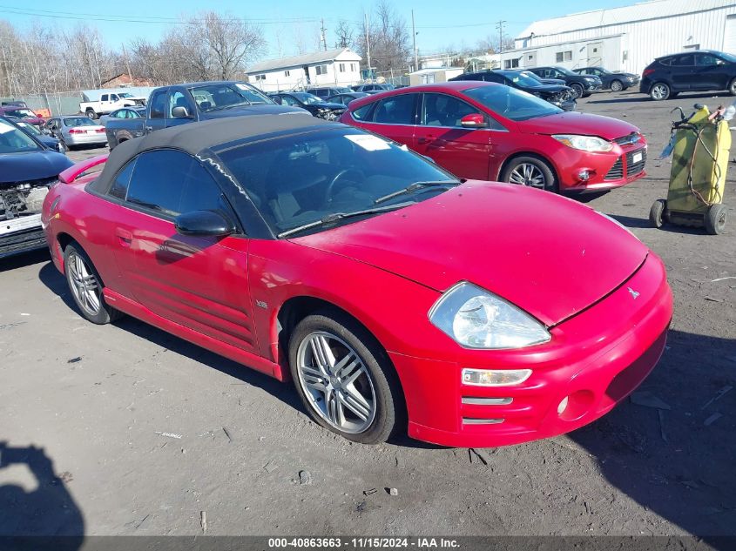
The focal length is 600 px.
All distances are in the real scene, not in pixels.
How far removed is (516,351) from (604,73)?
1335 inches

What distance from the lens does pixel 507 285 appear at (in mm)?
2641

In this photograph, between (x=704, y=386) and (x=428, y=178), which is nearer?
(x=704, y=386)

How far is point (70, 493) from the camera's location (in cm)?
293

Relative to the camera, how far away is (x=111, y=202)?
4297 mm

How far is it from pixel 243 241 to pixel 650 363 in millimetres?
2171

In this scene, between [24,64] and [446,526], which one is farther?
[24,64]

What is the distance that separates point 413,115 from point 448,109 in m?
0.52

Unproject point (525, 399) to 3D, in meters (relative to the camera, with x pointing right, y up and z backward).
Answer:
(0.66, -0.52, -2.50)

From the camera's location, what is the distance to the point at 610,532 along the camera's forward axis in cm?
236

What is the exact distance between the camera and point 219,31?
6138 cm

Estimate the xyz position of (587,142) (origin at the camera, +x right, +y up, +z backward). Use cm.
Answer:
(256, 156, -697)

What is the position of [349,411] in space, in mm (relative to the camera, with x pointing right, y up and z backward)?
(-95, -703, -3086)

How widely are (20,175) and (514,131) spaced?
5.80m

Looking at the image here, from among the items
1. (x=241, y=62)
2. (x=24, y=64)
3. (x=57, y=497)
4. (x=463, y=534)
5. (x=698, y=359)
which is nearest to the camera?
(x=463, y=534)

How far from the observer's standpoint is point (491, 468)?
282cm

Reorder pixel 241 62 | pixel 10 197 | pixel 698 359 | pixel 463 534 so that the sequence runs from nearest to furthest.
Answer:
pixel 463 534 → pixel 698 359 → pixel 10 197 → pixel 241 62

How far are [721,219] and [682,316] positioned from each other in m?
2.25

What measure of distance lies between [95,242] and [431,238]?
2753 millimetres

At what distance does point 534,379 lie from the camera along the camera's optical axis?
2463mm

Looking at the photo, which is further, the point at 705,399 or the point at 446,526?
the point at 705,399

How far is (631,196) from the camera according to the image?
25.2 feet

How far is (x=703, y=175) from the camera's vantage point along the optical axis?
18.6ft
